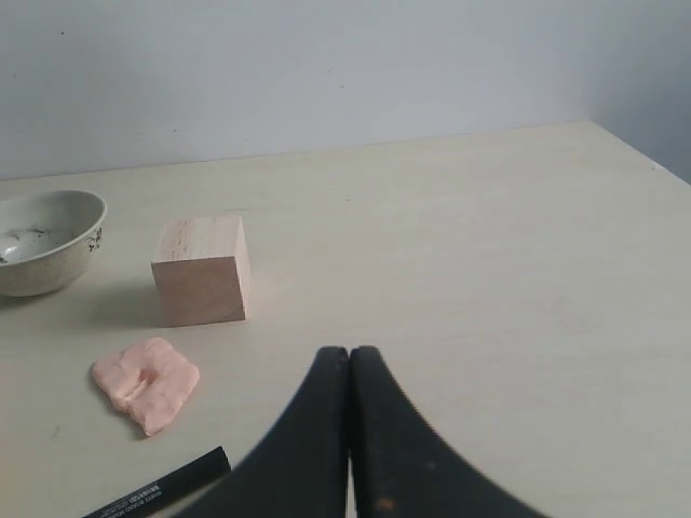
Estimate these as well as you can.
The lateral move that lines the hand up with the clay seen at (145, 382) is 131 millimetres left.
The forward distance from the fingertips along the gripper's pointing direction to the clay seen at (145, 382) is 201 millimetres.
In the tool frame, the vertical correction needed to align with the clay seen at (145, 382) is 141 millimetres down.
